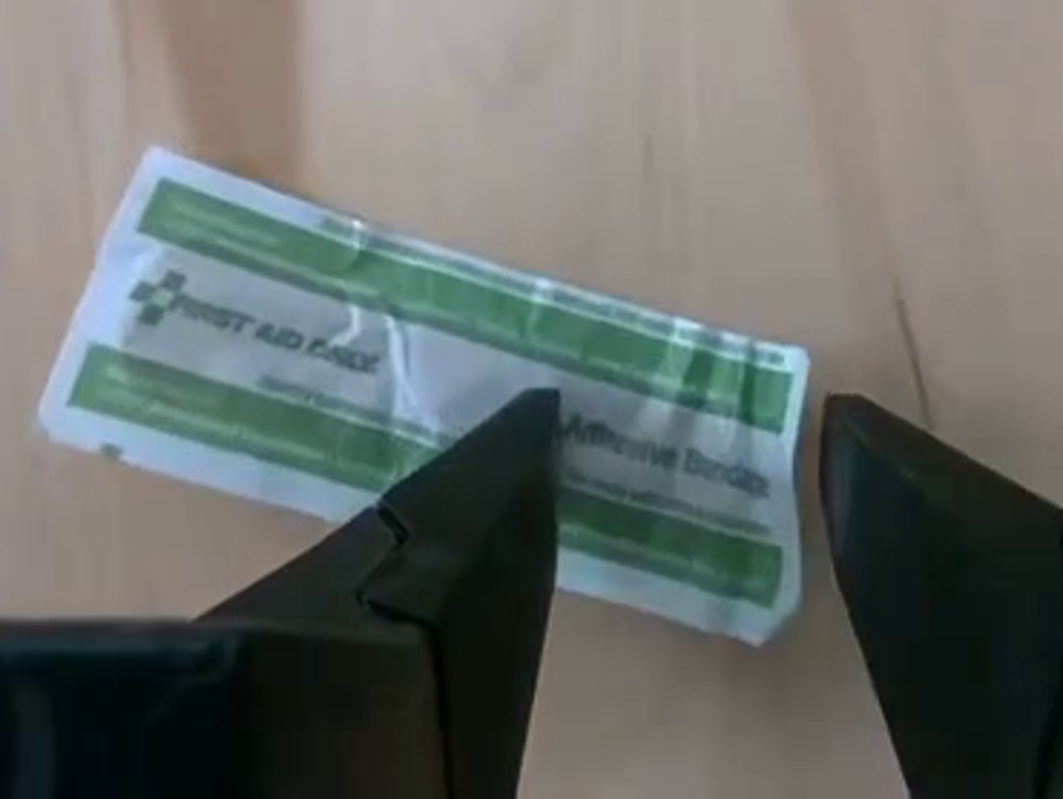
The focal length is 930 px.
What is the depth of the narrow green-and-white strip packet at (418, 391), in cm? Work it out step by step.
Actual size ≈ 8.7 cm
Edge pixels: (87, 289), (798, 508)
Apparent size = √((798 − 87)² + (508 − 289)²) = 744 px
Depth = focal length × actual size ÷ apparent size = 930 × 8.7 ÷ 744 = 10.9 cm
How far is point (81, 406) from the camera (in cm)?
10.5
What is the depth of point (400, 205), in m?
0.111
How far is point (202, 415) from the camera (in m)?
0.106
